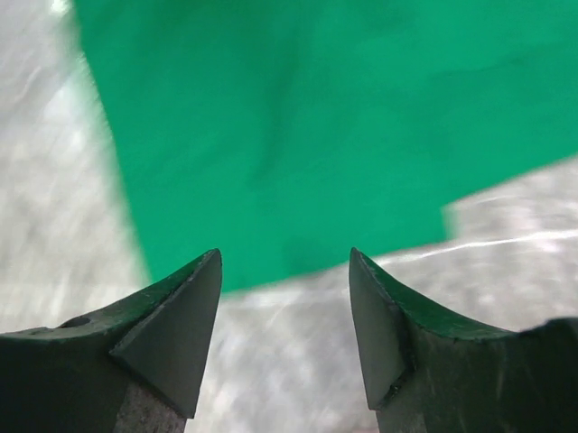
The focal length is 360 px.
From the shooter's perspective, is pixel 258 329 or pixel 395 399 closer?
pixel 395 399

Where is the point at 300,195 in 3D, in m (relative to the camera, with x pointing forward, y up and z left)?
(0.238, 0.013, -0.003)

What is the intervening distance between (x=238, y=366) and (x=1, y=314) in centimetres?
16.2

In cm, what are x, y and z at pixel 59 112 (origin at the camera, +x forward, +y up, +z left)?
(22.4, 6.5, 15.1)

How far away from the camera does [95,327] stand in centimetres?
7.1

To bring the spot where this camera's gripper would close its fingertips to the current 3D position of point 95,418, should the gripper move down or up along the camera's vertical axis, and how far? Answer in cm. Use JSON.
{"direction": "down", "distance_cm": 1.8}

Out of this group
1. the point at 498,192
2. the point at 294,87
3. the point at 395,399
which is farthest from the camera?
the point at 498,192

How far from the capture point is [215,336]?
24.7cm

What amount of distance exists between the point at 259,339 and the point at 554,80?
27.0cm

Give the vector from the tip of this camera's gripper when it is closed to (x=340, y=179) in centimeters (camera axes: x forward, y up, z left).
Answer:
(8.9, 4.2, -3.5)

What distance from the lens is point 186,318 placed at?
0.103 meters

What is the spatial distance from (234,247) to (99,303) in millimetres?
99

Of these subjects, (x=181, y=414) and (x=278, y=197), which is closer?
(x=181, y=414)

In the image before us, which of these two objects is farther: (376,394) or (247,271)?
(247,271)

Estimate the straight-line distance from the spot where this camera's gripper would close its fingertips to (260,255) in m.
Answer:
0.095

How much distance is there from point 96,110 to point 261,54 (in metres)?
0.112

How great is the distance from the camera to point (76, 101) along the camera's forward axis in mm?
224

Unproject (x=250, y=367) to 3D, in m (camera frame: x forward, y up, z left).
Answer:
(0.251, -0.109, 0.032)

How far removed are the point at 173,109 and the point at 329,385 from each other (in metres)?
0.220

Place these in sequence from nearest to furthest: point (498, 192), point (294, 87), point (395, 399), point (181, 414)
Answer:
1. point (395, 399)
2. point (181, 414)
3. point (294, 87)
4. point (498, 192)

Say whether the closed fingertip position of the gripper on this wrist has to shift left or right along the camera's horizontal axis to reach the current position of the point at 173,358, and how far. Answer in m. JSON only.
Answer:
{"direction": "left", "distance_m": 0.027}

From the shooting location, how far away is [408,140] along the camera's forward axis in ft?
0.779

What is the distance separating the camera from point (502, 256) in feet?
0.844

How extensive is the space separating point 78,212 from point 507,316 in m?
0.312

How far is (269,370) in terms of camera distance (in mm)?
252

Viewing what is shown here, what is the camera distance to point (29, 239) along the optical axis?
0.756 feet

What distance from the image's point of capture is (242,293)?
245mm
